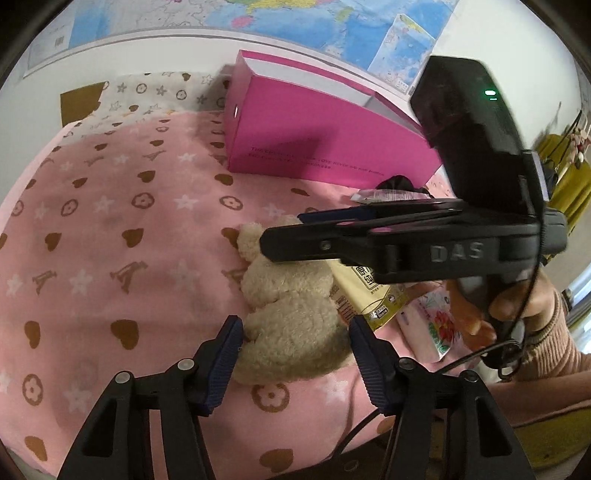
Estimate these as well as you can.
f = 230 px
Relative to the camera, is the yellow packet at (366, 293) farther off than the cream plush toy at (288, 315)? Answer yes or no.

Yes.

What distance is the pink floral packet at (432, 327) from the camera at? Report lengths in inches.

5.7

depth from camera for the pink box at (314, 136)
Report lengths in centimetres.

21.5

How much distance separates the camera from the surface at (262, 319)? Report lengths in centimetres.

10.7

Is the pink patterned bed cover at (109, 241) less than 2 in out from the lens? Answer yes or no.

No.

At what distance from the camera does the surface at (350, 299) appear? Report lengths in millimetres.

144

